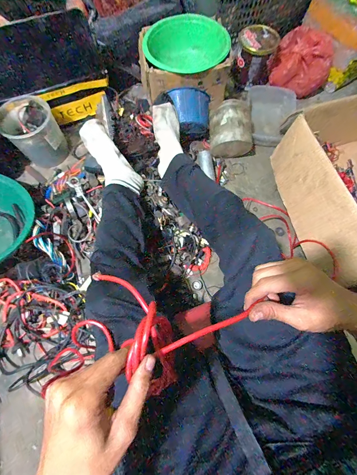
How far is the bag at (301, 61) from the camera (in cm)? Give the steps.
Edges: (324, 32), (298, 98)
Actual size ≈ 26.4 cm
Size in pixels = √((324 − 298)² + (98 − 32)²) = 71 px
Focal length ≈ 240 px
Distance = focal length × actual size / size in pixels = 240 × 26.4 / 71 = 89.2 cm
